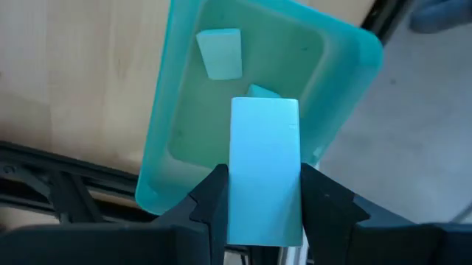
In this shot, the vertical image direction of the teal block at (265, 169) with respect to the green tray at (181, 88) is down.
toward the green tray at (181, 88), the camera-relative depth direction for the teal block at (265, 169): farther
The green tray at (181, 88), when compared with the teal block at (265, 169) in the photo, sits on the left.
